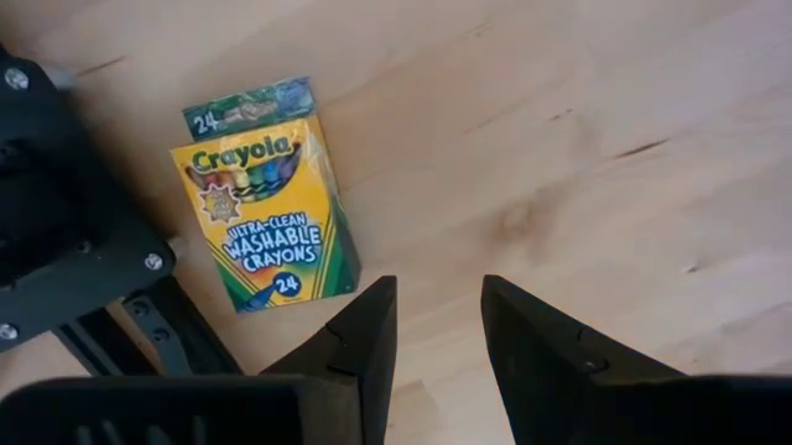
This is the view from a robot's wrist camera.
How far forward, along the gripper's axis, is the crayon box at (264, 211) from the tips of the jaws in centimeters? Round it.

9

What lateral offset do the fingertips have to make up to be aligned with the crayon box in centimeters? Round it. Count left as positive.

+8

